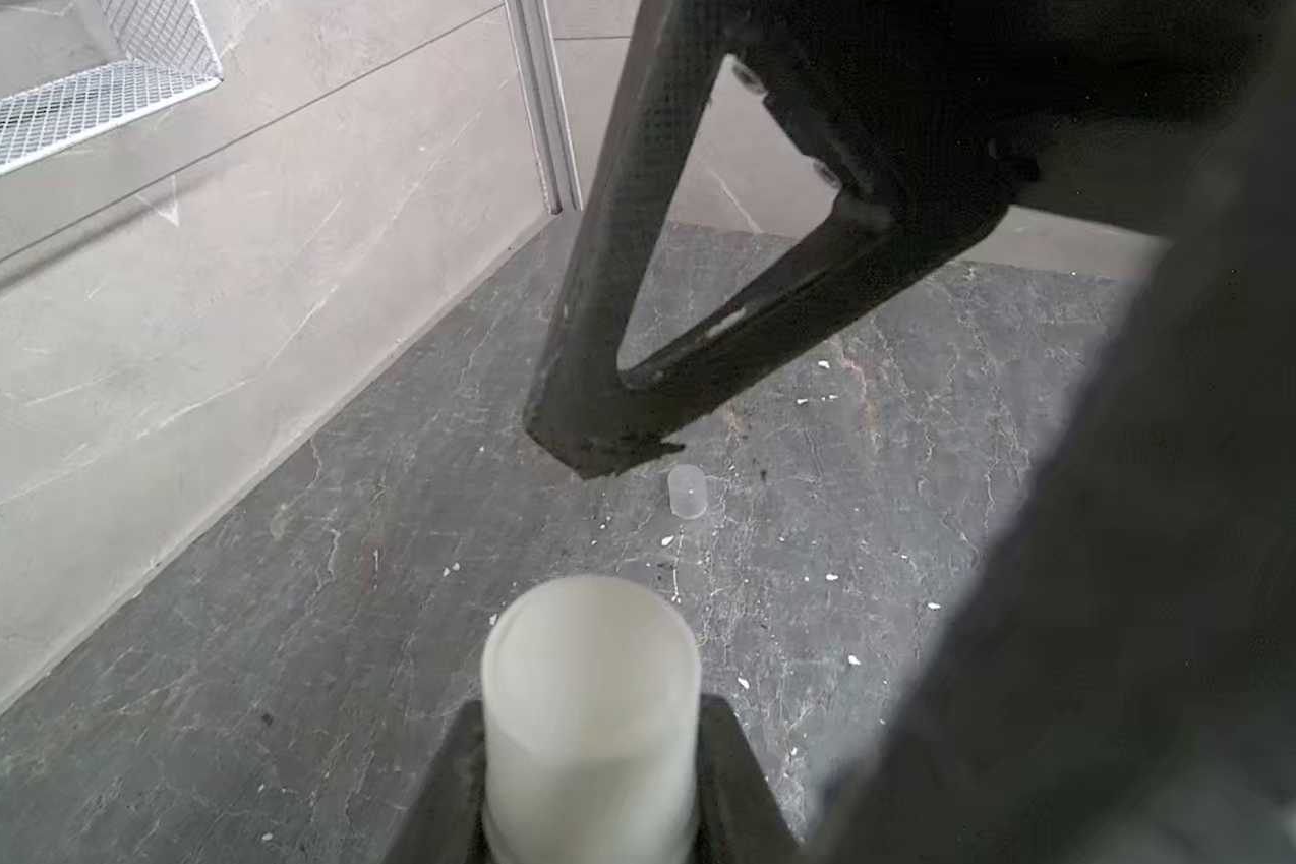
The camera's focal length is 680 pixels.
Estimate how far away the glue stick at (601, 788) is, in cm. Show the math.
Physical size ≈ 2.2 cm
Edges: (484, 788), (696, 788)
Size in pixels = 696 - 484 = 212 px
Depth = focal length · physical size / size in pixels = 680 · 2.2 / 212 = 7.1 cm
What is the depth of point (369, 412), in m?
0.618
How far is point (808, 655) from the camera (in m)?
0.383
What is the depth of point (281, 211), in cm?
58.5
